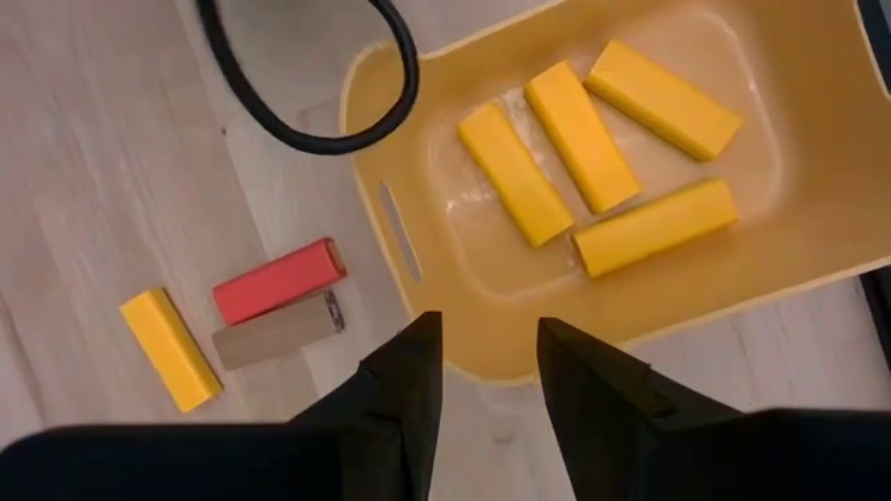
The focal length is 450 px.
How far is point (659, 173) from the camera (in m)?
0.23
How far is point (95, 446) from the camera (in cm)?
3.5
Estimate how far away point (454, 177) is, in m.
0.25
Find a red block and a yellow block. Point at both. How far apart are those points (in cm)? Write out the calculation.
Red block: pixel (304, 270), depth ≈ 25.3 cm
Yellow block: pixel (149, 313), depth ≈ 26.8 cm
Offset across the image ≈ 10.1 cm
Depth offset = 26.8 − 25.3 = 1.5 cm
Straight-line distance = √(offset across the image² + depth offset²) = √(10.1² + 1.5²) = 10.2 cm
